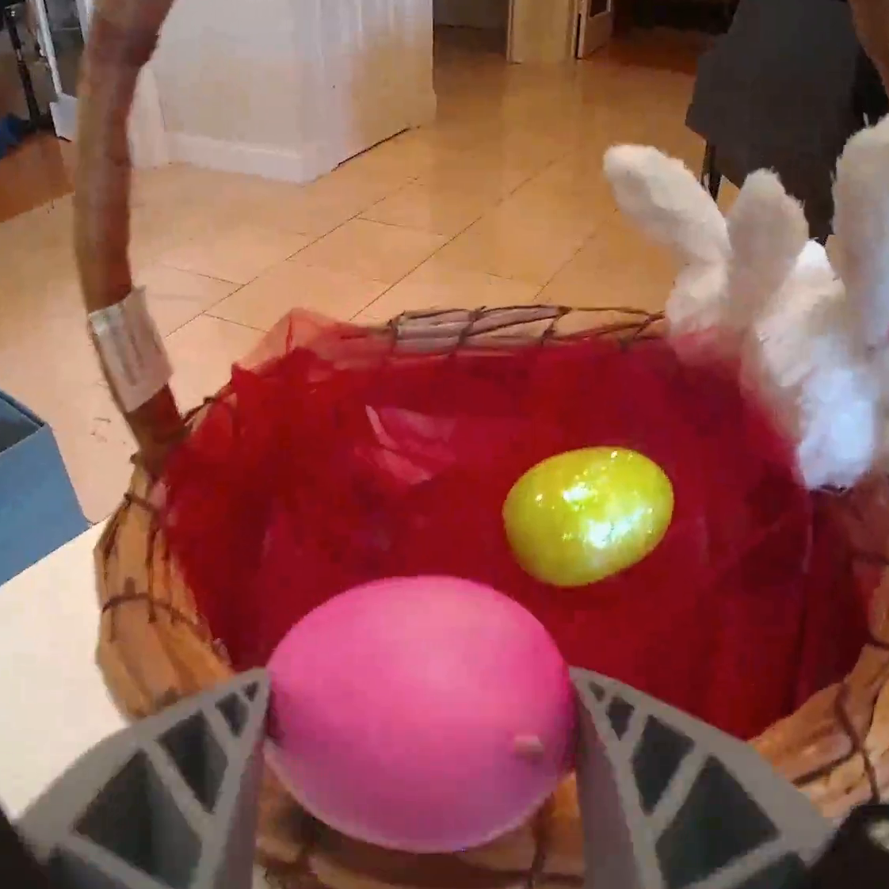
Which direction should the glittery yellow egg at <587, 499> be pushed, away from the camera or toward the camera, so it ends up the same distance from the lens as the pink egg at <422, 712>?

toward the camera

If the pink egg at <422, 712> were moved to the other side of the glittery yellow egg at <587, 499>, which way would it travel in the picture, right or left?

right

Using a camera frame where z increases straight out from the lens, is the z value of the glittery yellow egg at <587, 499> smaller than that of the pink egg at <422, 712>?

no

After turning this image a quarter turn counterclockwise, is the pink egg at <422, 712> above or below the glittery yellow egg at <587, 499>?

below

